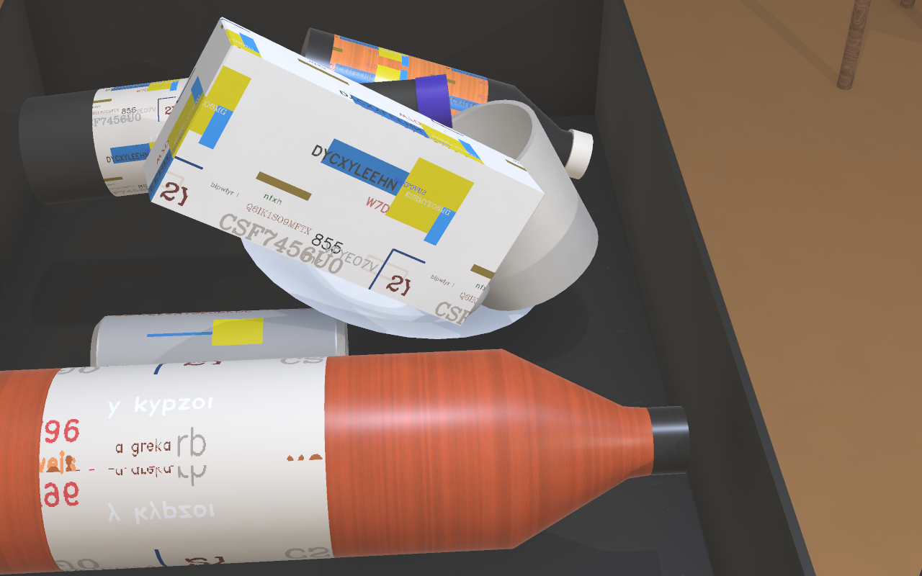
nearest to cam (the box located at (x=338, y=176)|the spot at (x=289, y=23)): The box located at (x=338, y=176).
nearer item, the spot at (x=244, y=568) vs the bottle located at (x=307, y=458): The bottle located at (x=307, y=458).
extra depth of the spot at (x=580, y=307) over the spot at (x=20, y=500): 26 cm.
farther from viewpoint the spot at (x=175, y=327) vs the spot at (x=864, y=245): The spot at (x=864, y=245).
